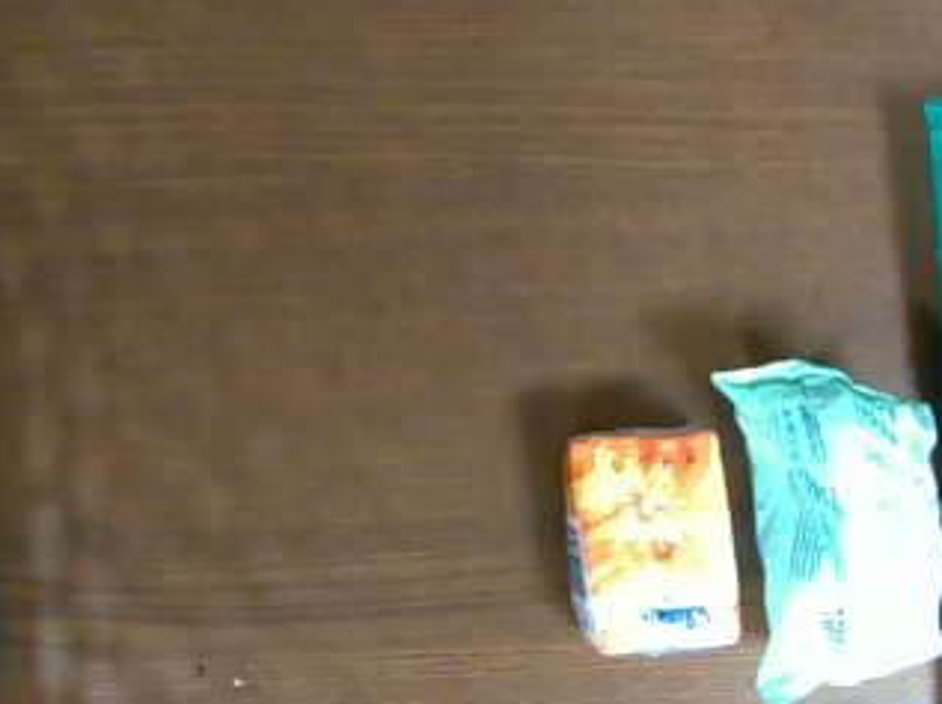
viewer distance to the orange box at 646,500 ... 33.6cm
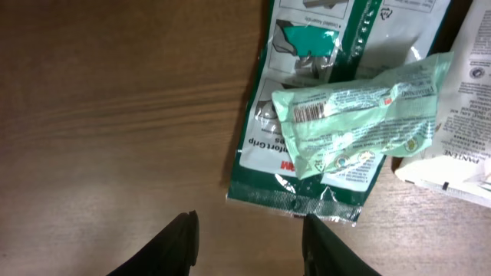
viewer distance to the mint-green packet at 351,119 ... 19.2cm
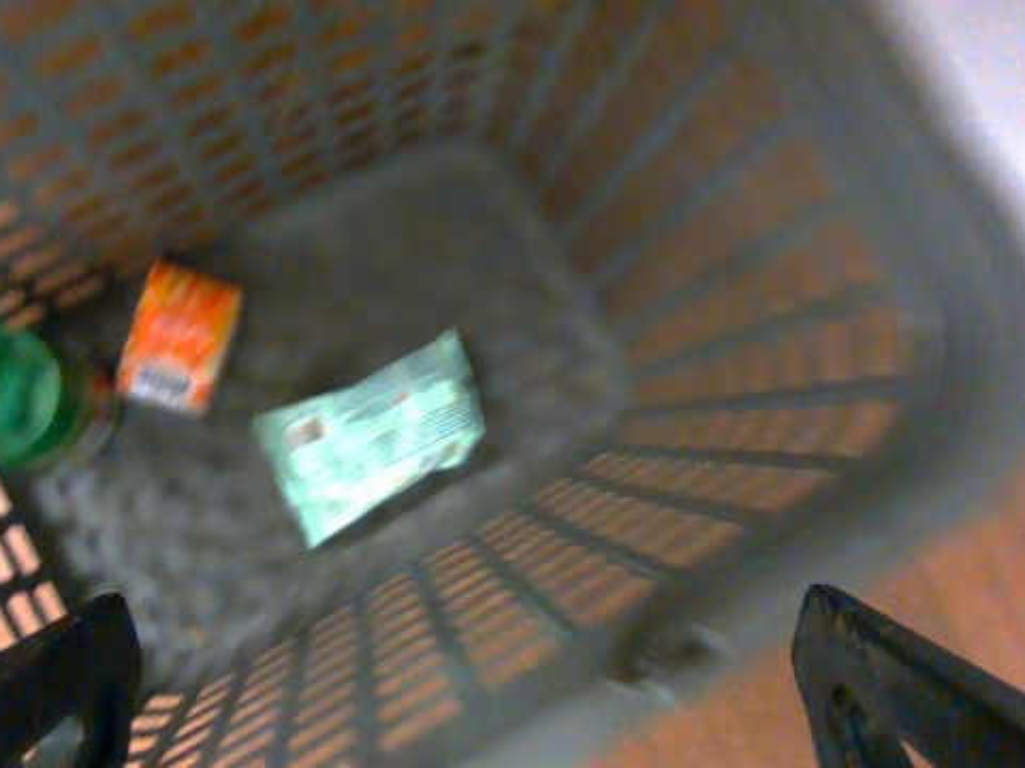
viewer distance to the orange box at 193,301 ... 39.6cm
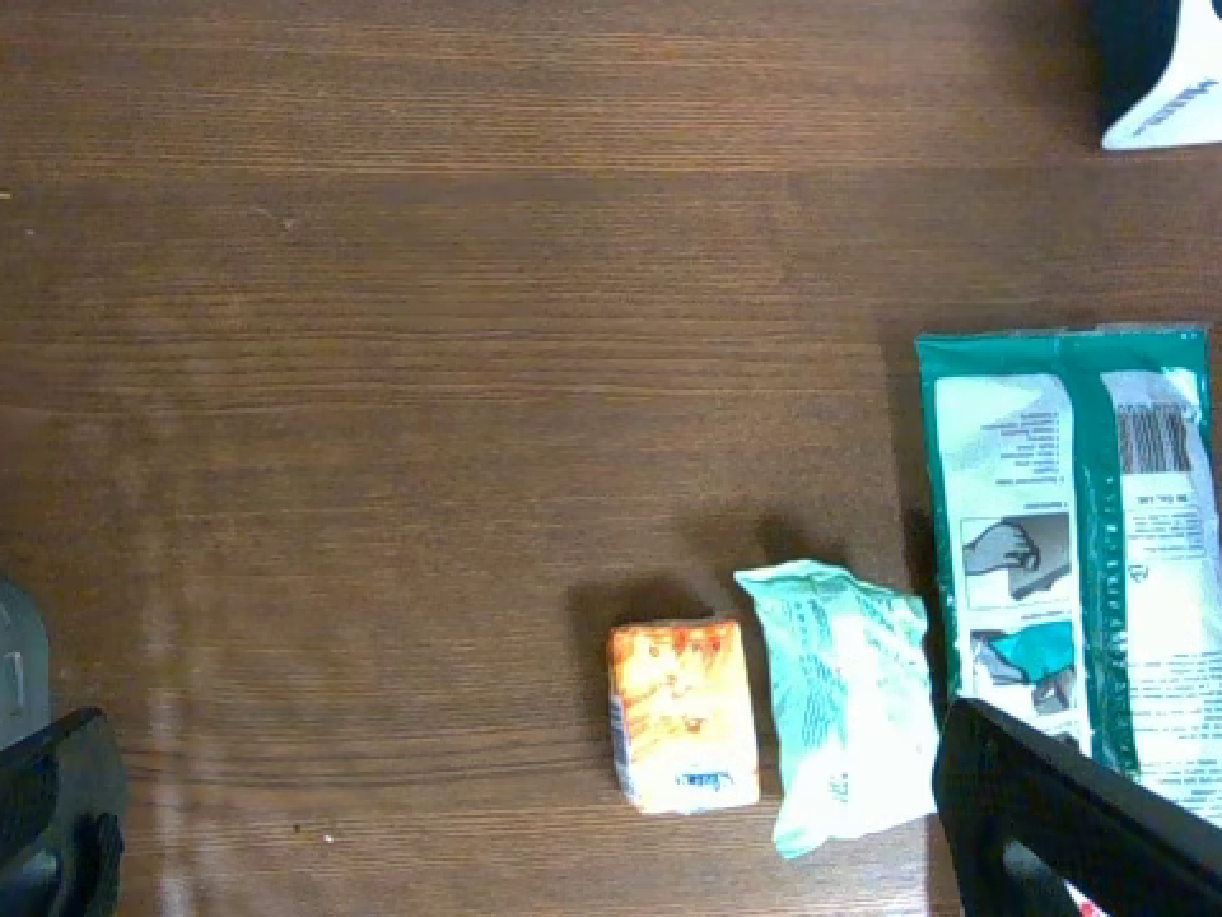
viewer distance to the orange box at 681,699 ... 33.5cm
